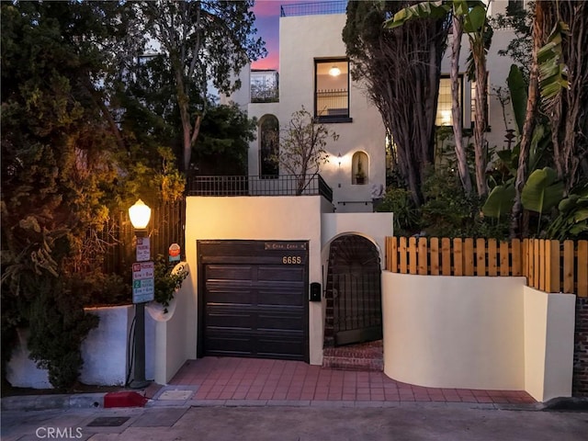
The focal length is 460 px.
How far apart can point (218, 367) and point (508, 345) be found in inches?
201

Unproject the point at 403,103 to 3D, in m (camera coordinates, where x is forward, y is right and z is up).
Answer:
(11.77, 2.83, 3.02)

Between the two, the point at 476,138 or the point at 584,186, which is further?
the point at 476,138

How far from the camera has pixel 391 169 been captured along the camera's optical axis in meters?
13.8

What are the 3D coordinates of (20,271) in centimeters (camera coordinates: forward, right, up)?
(712, -427, -80)

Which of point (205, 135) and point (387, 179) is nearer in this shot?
point (205, 135)

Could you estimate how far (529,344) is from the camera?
698 cm

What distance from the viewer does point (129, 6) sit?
9383 mm

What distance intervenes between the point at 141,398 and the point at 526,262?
6450mm

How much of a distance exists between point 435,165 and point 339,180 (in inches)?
121

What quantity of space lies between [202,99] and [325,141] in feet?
13.7

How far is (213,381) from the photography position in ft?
26.1

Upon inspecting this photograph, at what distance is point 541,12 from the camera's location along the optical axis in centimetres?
786

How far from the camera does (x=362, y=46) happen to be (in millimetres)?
11977

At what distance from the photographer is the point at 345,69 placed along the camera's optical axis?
14000 millimetres

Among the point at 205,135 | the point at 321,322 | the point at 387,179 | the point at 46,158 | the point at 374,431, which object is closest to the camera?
the point at 374,431

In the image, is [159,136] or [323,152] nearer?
[159,136]

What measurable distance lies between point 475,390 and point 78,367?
6396mm

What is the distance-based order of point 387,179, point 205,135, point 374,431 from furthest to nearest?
point 387,179, point 205,135, point 374,431

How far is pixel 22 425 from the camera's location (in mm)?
6422

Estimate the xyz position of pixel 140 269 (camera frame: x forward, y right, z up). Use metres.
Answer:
(7.51, -2.54, -0.81)

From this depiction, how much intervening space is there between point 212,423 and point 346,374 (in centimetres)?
280

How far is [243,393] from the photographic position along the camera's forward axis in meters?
7.39
